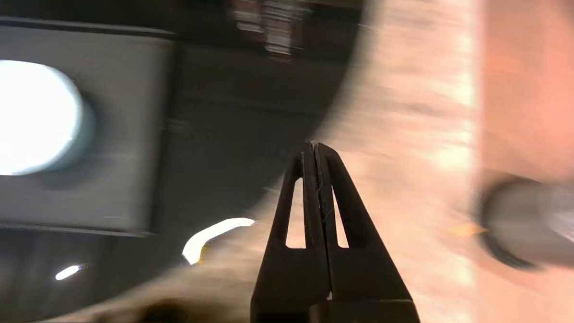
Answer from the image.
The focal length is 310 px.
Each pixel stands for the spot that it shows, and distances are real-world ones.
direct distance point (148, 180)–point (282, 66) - 8.3 in
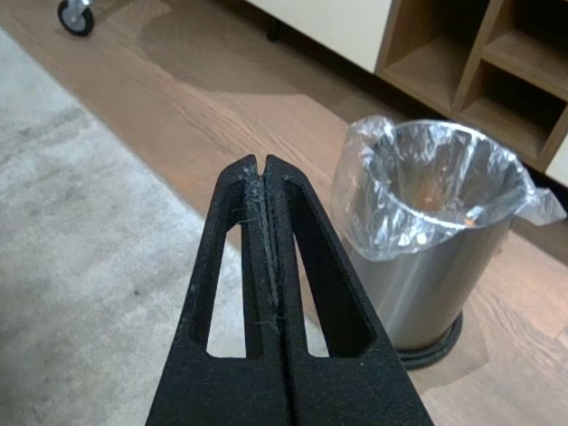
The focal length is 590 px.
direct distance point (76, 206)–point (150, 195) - 5.6 in
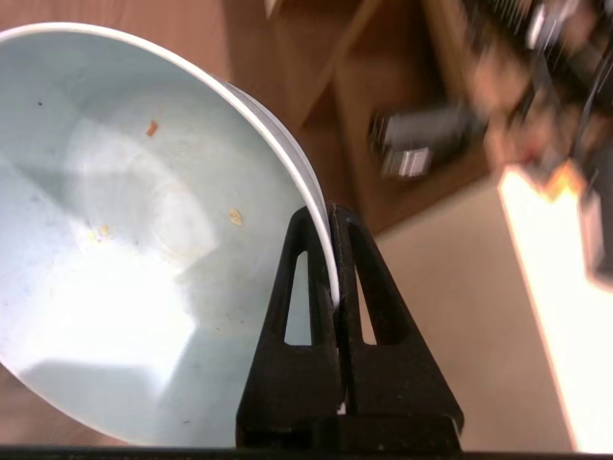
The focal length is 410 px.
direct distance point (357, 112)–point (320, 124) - 3.0 in
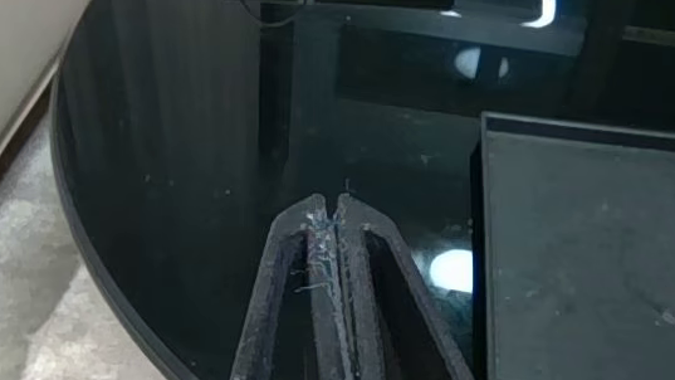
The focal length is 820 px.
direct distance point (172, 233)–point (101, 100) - 6.4 in
